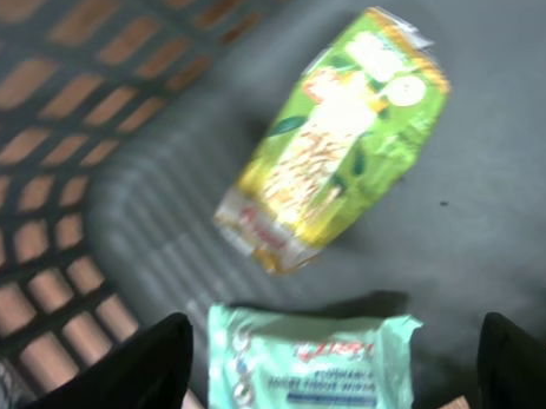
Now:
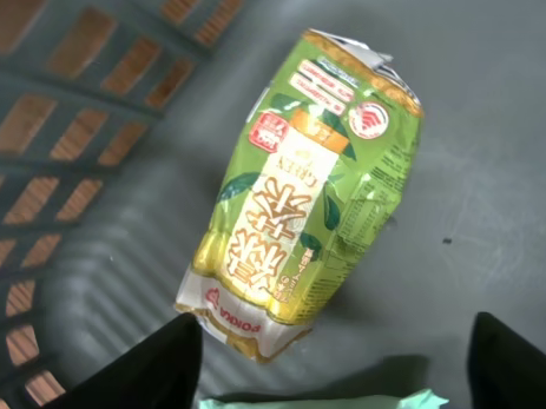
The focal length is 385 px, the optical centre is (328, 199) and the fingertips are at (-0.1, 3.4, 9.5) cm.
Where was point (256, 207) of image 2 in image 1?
[300, 145]
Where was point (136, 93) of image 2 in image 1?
[212, 33]
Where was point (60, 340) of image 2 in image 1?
[97, 236]
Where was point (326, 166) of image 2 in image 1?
[362, 123]
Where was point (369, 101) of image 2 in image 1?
[409, 76]
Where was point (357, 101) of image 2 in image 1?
[400, 74]
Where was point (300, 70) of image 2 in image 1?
[358, 39]
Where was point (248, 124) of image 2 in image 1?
[304, 76]
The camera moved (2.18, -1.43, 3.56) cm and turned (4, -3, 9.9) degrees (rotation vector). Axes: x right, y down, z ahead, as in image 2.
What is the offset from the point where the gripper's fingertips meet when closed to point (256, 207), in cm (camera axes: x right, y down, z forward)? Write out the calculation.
In image 1: (300, 145)
Lens distortion: small
With the camera's turn undone = (300, 145) rotated by (-4, 3, -9.9) degrees = (314, 176)
Disparity in x = 314 − 256 = 58 px
Pixels from centre = 314 − 328 = -14 px
Depth = (focal length × move right − pixels from centre × move ahead) ÷ disparity = (385 × 2.18 − (-14) × 3.56) ÷ 58 = (839.3 − (-49.84)) ÷ 58 = 889.14 ÷ 58 = 15.3 cm
Right of the camera = (x − centre x) × depth ÷ focal length = (256 − 328) × 15.3 ÷ 385 = -2.9 cm
Down from the camera = (y − centre y) × depth ÷ focal length = (207 − 199) × 15.3 ÷ 385 = 0.3 cm
From the fingertips = (right, down, depth) − fingertips = (-2.9, 0.3, 15.3) − (-0.1, 3.4, 9.5) = (-2.8, -3.1, 5.8) cm
Between the fingers? no
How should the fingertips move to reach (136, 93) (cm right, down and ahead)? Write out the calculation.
In image 1: (212, 33)
Lens distortion: small
With the camera's turn undone = (212, 33) rotated by (-4, 3, -9.9) degrees = (213, 86)
Disparity in x = 213 − 136 = 77 px
Pixels from centre = 213 − 328 = -115 px
Depth = (focal length × move right − pixels from centre × move ahead) ÷ disparity = (385 × 2.18 − (-115) × 3.56) ÷ 77 = (839.3 − (-409.4)) ÷ 77 = 1248.7 ÷ 77 = 16.2 cm
Right of the camera = (x − centre x) × depth ÷ focal length = (136 − 328) × 16.2 ÷ 385 = -8.1 cm
Down from the camera = (y − centre y) × depth ÷ focal length = (93 − 199) × 16.2 ÷ 385 = -4.5 cm
From the fingertips = (right, down, depth) − fingertips = (-8.1, -4.5, 16.2) − (-0.1, 3.4, 9.5) = (-8.0, -7.9, 6.7) cm
Between the fingers? no
